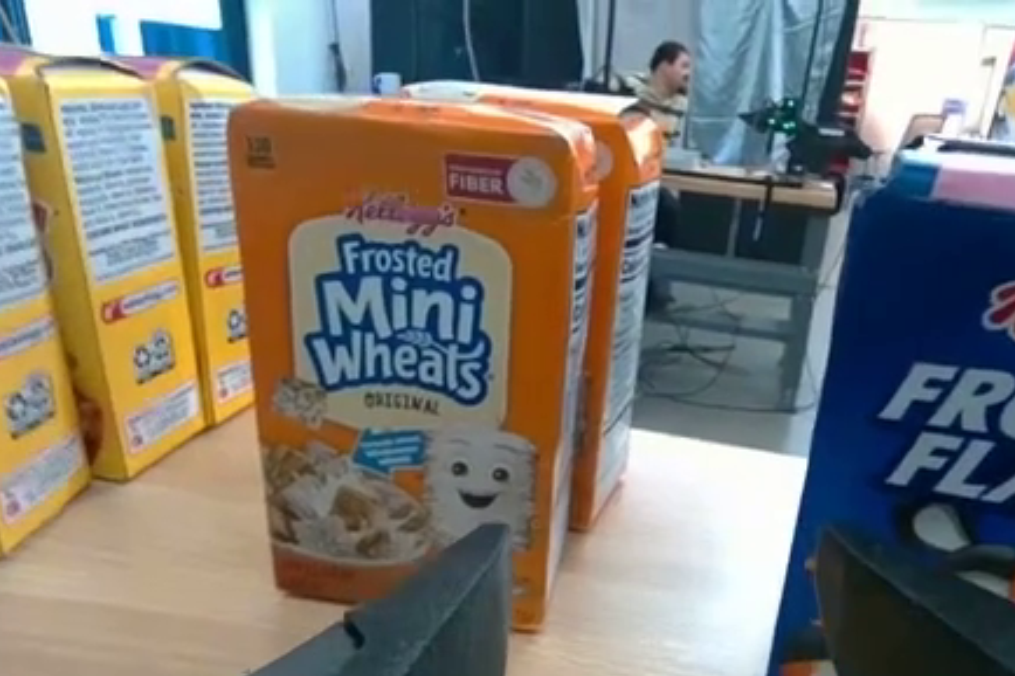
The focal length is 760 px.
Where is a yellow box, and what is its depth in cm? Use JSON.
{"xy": [85, 101], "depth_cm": 20.5}
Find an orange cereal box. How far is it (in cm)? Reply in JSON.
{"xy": [625, 132], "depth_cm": 19.5}
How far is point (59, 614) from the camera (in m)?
0.19
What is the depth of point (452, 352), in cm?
16.8
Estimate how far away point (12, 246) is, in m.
0.19
